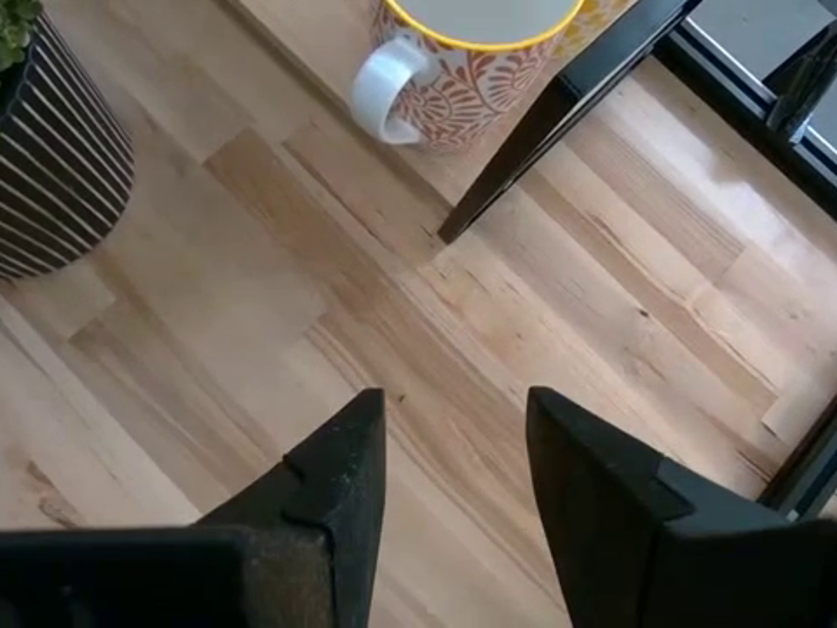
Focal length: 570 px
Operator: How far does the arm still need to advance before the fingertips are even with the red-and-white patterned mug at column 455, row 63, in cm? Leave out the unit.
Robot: 13.0
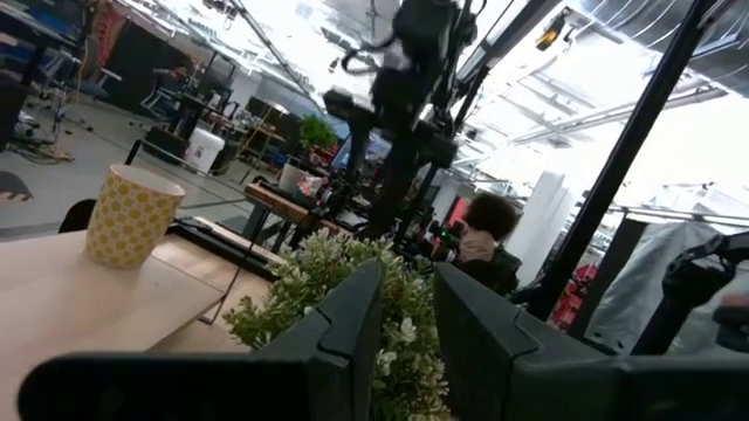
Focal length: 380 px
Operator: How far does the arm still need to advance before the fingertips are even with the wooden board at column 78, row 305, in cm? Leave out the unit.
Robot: 20.3
